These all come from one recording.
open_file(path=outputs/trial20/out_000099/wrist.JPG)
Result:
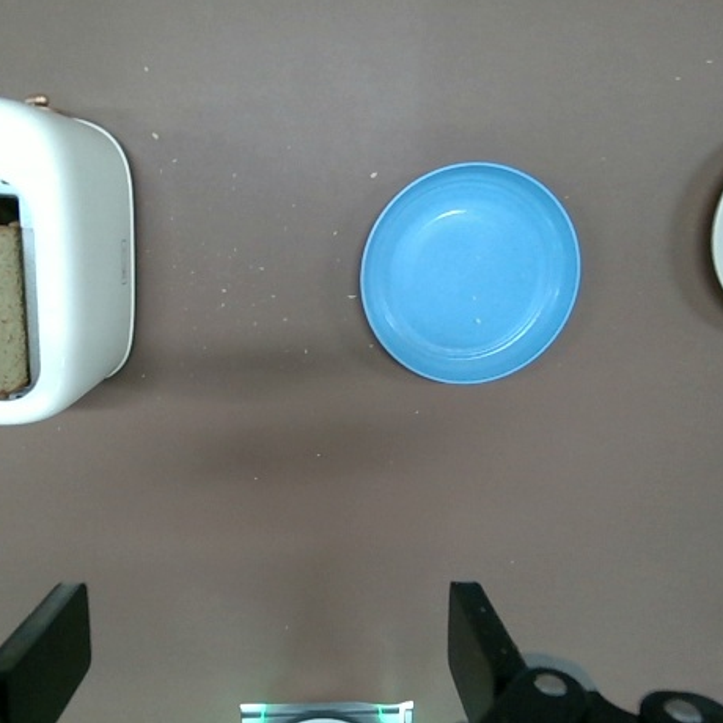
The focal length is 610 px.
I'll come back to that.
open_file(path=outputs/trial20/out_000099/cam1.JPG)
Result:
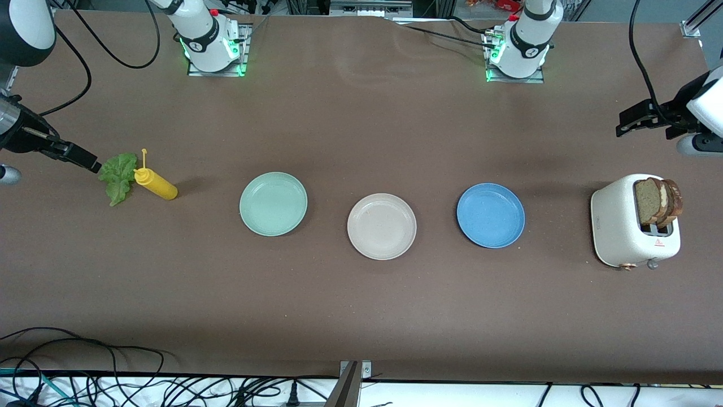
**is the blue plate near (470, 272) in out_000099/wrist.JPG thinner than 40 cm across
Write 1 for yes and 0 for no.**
1

